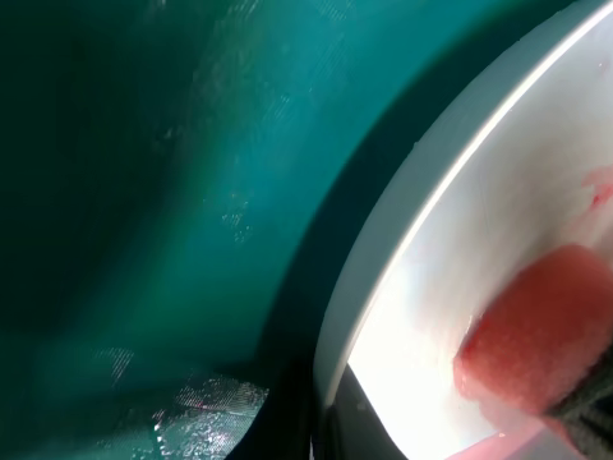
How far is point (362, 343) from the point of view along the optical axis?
0.319ft

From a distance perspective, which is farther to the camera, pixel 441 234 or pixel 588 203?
pixel 588 203

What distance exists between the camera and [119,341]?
0.240 feet

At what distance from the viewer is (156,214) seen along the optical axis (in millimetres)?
67

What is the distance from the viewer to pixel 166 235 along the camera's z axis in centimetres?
6.9

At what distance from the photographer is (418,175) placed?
0.08m

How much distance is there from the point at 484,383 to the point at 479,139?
76 millimetres

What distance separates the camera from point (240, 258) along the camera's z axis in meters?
0.08

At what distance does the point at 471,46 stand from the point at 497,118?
0.049 feet

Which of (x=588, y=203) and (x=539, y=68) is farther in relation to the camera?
(x=588, y=203)

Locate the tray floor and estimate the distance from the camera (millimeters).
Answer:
[100, 192], 62 millimeters

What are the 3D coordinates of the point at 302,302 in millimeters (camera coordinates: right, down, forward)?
(-1, 15, 87)

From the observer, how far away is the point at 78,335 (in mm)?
70

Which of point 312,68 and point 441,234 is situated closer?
point 312,68

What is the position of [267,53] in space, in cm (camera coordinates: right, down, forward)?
(-0.6, -2.7, 6.4)

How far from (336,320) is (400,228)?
0.02m

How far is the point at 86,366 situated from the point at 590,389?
4.70 inches

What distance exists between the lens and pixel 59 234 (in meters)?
0.06
